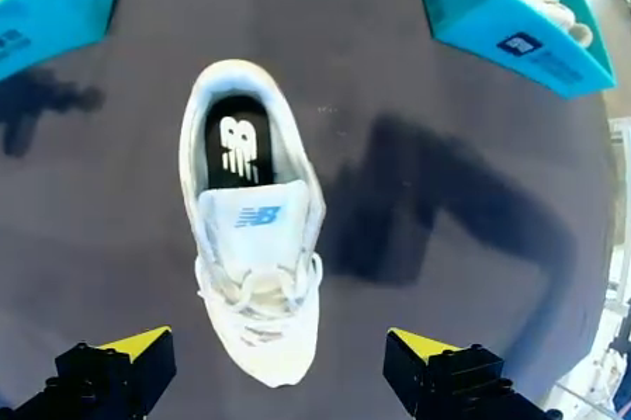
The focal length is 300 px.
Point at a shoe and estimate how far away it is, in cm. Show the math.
Location: (250, 246)
Opposite edges: (193, 233), (324, 211)
Span in pixels = √((324 − 193)² + (233 − 211)²) = 133 px
True span ≈ 8.5 cm
Distance from the camera = focal length × true span ÷ span in pixels = 300 × 8.5 ÷ 133 = 19.2 cm
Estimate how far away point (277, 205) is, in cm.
17.1
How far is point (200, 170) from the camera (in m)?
0.221
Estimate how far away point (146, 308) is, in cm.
28.6
